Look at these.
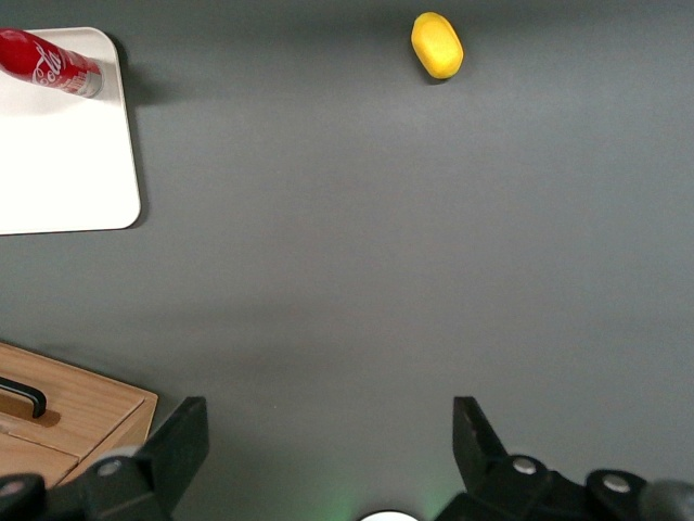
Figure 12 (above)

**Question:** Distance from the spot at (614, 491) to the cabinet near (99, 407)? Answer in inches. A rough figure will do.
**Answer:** 27 inches

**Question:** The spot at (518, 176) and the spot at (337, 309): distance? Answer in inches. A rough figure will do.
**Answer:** 13 inches

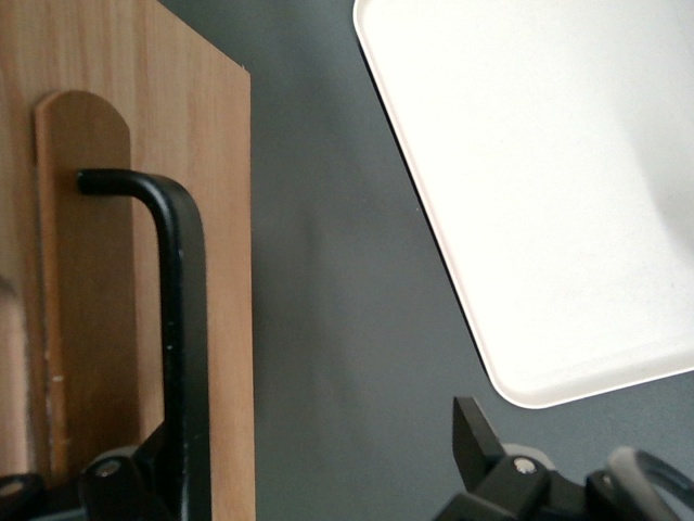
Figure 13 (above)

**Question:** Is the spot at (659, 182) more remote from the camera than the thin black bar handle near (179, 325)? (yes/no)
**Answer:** yes

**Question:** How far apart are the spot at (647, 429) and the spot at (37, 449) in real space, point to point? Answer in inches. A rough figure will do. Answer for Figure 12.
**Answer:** 35 inches

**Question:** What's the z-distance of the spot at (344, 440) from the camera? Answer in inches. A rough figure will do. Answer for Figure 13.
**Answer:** 16 inches

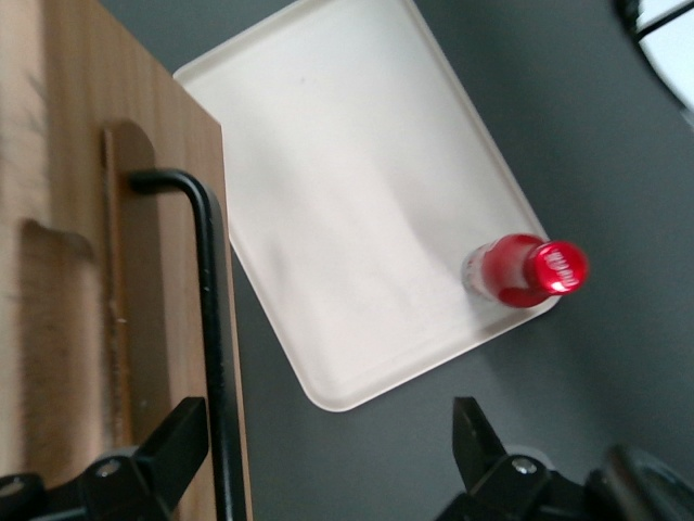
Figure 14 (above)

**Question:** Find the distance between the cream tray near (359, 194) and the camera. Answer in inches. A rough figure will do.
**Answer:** 16 inches

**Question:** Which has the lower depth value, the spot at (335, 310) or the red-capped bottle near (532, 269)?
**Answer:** the red-capped bottle near (532, 269)

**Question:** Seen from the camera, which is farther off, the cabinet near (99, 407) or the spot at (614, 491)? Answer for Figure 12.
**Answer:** the cabinet near (99, 407)

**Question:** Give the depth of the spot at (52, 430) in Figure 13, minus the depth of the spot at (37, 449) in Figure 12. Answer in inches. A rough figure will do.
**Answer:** -15 inches

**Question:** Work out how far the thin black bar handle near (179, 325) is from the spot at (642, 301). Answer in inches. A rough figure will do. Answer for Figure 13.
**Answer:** 14 inches

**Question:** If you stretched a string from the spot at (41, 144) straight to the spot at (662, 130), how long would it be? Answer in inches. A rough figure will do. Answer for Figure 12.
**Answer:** 35 inches

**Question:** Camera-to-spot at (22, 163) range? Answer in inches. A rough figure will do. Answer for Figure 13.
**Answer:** 4 inches

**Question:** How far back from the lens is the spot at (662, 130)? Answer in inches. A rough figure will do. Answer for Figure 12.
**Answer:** 23 inches

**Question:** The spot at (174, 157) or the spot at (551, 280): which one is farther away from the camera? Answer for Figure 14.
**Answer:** the spot at (551, 280)

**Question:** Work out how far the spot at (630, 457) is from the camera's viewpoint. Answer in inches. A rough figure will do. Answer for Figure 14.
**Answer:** 4 inches

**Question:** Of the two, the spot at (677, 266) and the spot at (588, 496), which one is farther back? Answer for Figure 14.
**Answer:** the spot at (677, 266)

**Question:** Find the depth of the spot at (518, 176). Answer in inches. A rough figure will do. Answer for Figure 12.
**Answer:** 24 inches

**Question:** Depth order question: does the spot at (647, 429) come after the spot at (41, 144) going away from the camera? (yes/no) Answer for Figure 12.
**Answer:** yes

